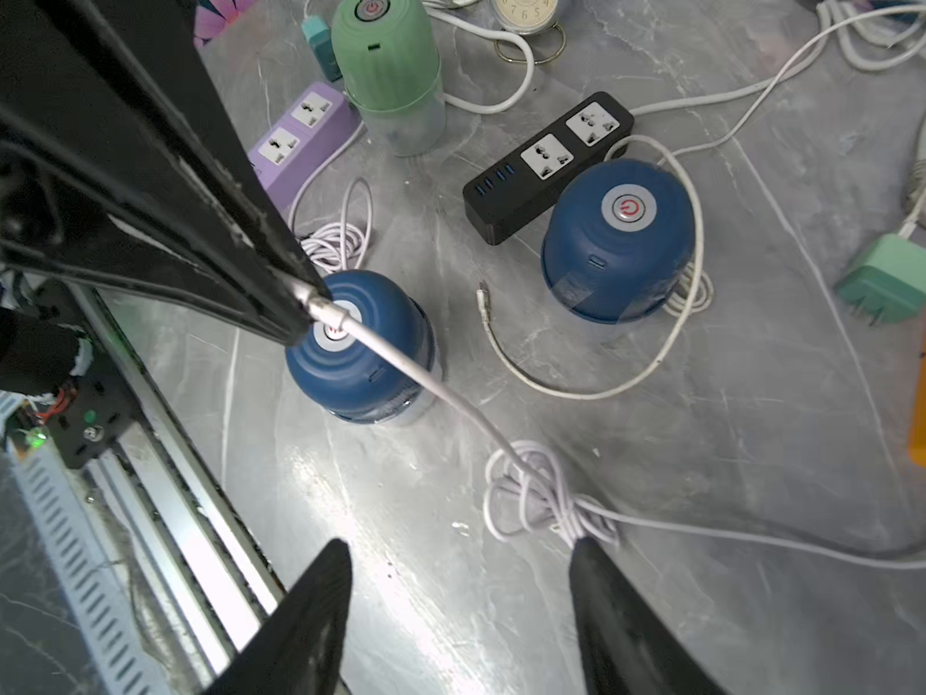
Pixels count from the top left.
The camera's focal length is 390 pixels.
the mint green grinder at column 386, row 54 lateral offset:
left: 5.2 cm
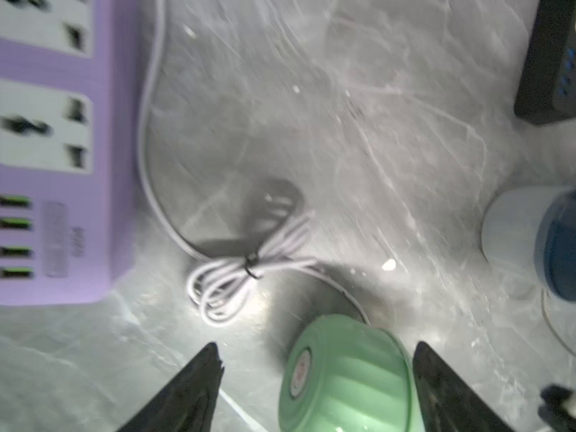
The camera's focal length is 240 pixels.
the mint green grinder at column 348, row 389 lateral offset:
right: 1.3 cm
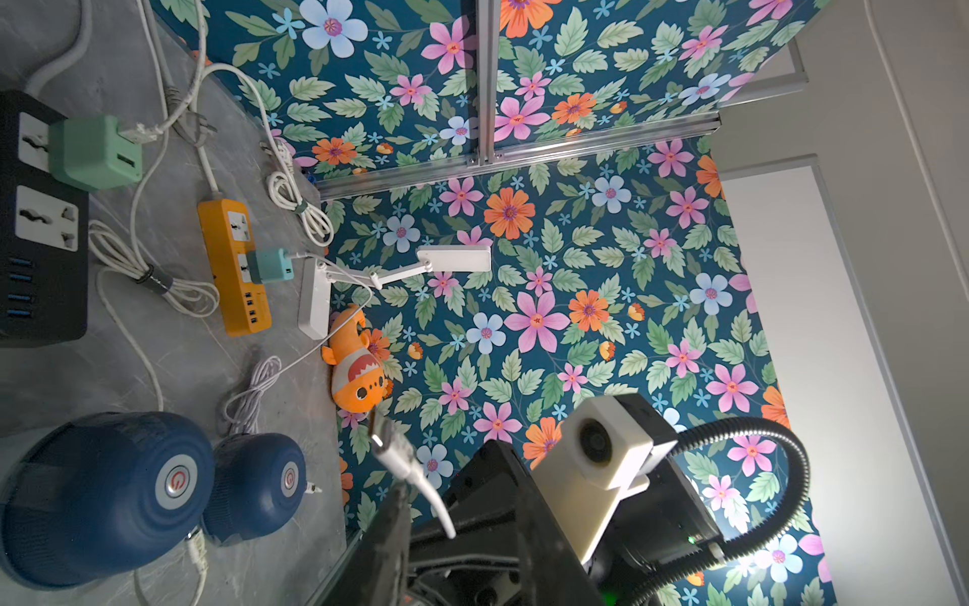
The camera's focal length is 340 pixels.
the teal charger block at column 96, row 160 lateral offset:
left: 26.0 cm
